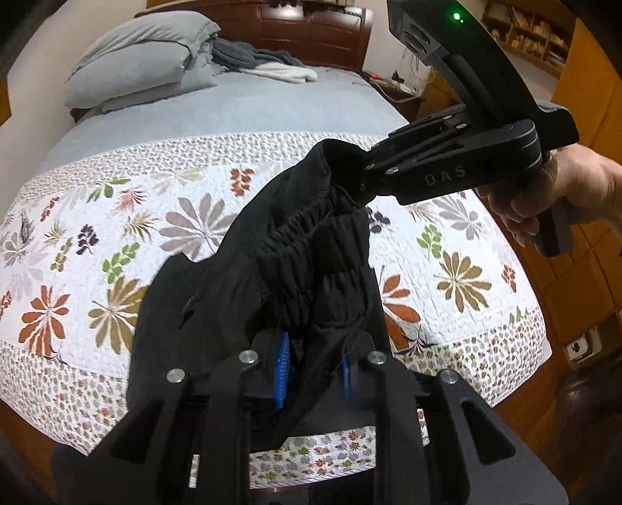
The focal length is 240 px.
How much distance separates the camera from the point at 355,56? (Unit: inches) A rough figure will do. 53
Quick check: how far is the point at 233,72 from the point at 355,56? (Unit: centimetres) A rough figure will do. 98
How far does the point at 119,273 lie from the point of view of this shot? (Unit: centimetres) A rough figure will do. 32
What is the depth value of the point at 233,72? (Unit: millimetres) 1001
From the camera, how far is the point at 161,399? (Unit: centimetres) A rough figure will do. 5
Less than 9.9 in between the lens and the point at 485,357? no
